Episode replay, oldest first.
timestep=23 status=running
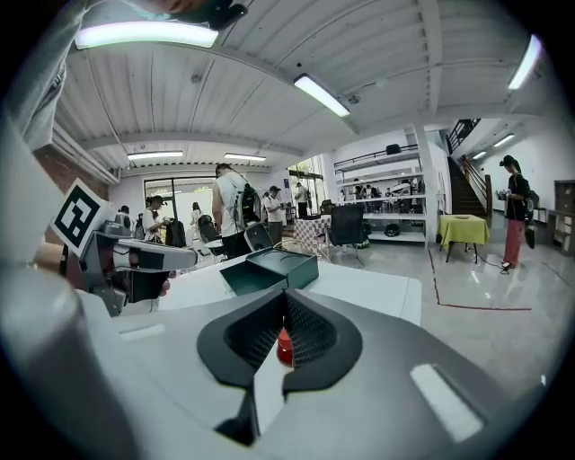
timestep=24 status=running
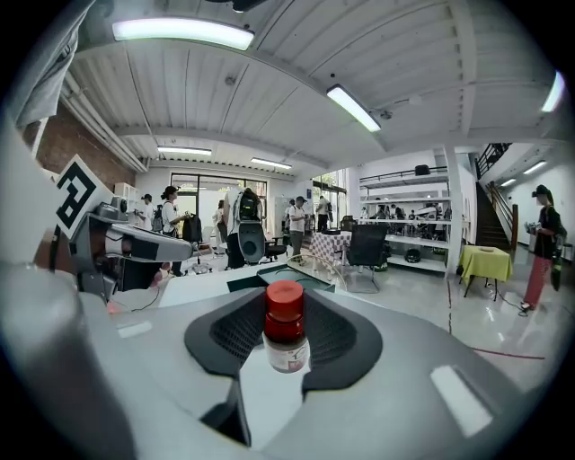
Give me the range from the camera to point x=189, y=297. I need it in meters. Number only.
0.39
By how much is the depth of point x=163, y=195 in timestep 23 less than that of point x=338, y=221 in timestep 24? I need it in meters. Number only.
2.04
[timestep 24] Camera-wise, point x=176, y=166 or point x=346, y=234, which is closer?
point x=346, y=234
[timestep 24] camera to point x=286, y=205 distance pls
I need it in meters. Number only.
4.91
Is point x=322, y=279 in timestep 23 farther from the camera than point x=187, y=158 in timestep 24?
no
